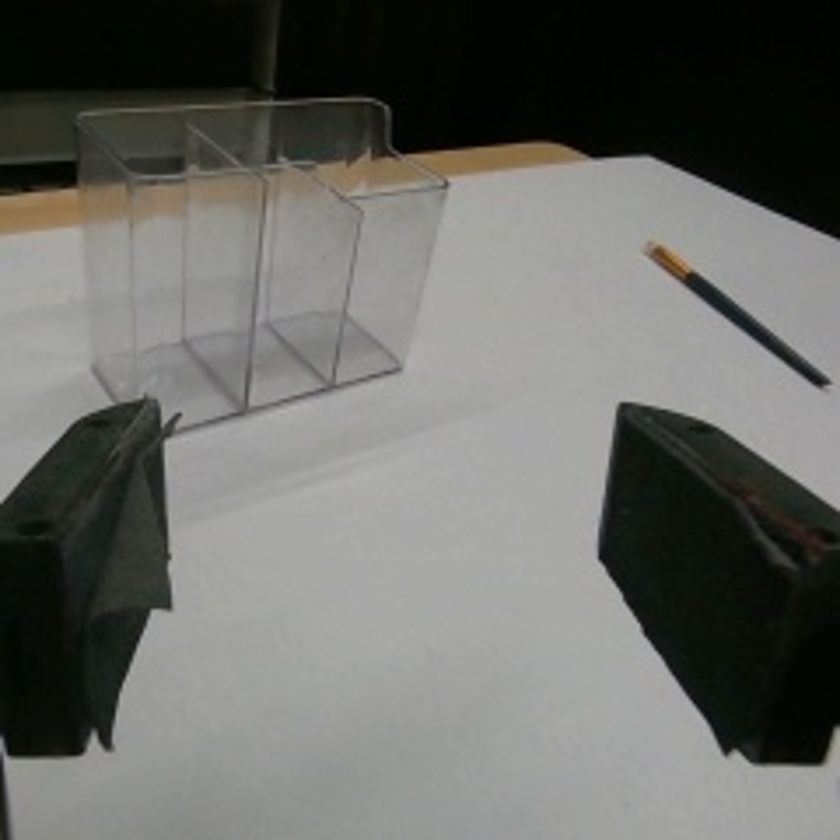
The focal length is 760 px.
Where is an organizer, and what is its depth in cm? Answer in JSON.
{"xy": [264, 218], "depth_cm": 24.2}
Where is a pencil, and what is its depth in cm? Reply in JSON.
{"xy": [663, 257], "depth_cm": 47.5}
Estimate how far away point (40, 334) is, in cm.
33.0
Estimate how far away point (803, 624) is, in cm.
6.7
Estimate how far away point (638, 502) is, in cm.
9.2
